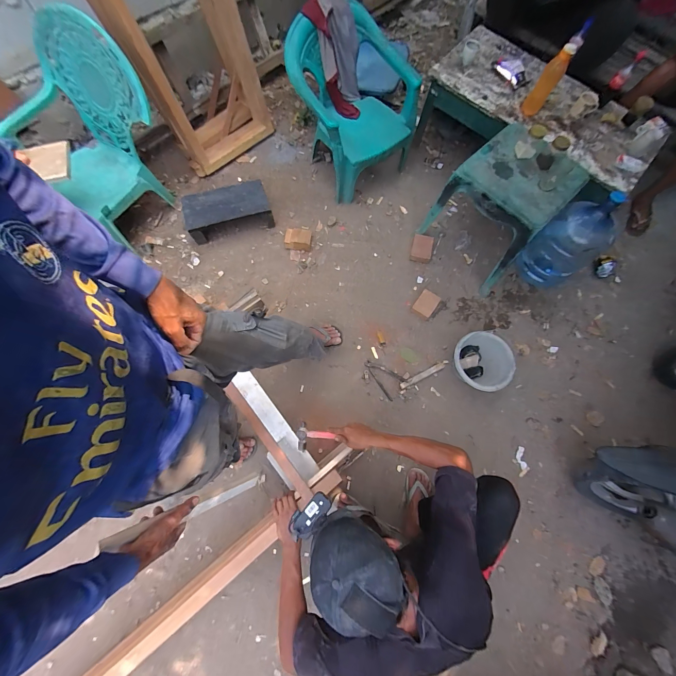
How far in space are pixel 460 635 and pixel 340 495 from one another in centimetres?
64.0

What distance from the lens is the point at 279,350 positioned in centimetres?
75.1

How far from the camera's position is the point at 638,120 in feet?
3.753

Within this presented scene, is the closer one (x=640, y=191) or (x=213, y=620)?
(x=213, y=620)

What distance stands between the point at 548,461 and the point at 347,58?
6.412 feet

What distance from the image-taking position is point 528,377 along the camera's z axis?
4.310 ft

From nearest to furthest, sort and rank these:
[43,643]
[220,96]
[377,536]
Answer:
[43,643]
[377,536]
[220,96]

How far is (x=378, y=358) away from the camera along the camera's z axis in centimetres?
136.2

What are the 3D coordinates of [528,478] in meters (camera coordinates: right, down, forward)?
(0.783, 0.579, 1.203)

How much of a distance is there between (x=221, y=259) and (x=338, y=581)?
1.377 meters

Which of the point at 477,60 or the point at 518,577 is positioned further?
the point at 477,60

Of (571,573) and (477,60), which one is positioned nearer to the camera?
(571,573)

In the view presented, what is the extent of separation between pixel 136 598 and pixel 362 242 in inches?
69.50

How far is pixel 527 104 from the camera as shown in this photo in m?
1.200

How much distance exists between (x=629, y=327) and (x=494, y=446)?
837 mm

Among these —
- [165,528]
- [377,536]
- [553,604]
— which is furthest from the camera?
[553,604]

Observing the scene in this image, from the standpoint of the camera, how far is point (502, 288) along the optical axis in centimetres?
141.6

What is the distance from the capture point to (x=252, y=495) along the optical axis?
47.49 inches

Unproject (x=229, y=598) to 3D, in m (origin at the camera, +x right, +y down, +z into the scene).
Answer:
(-0.408, 0.982, 1.101)

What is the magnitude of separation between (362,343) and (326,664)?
3.364 ft

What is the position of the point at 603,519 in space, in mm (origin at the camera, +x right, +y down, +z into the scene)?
(1050, 719, 1158)

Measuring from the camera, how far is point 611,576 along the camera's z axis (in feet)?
3.508

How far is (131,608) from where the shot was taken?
108.0 cm
